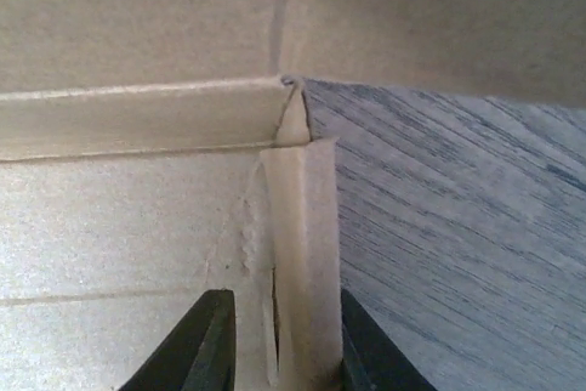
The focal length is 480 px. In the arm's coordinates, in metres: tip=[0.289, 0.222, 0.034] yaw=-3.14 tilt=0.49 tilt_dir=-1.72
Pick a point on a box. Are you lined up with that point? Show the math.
Box: pixel (68, 159)
Going straight down, the gripper lands at: (277, 317)
Offset right in the image ≈ -0.051 m
Offset up in the image ≈ 0.032 m
Image right, in the arm's axes = (cos(yaw), sin(yaw)) = (cos(-3.14), sin(-3.14)) = (-1.000, -0.002)
Image up, in the arm's axes = (-sin(yaw), cos(yaw)) = (0.002, -1.000)
Move = offset right * image right + offset up * image up = -0.051 * (-1.000, -0.002) + 0.032 * (0.002, -1.000) = (0.051, -0.032) m
New position = tip + move = (0.289, 0.222) + (0.051, -0.032) = (0.340, 0.190) m
Distance to move = sqrt(0.051^2 + (-0.032)^2) = 0.060 m
Lined up (within 0.02 m)? 0.060 >= 0.02, so no
